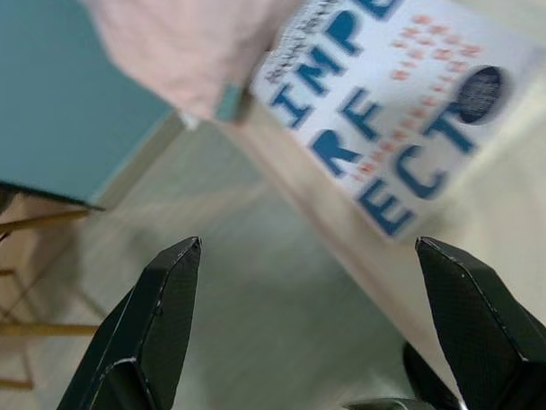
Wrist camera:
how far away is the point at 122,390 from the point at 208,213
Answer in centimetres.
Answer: My estimate is 84.8 cm.
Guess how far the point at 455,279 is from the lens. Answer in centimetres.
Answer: 8.7 cm from the camera.
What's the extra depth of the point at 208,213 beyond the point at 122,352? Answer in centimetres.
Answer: About 83.8 cm further away.
